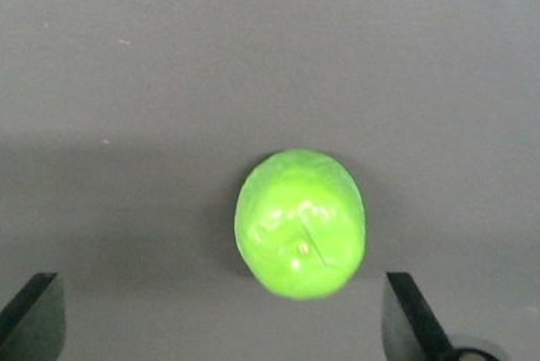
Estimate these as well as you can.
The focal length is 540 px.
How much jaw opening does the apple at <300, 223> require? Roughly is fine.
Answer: 3 in
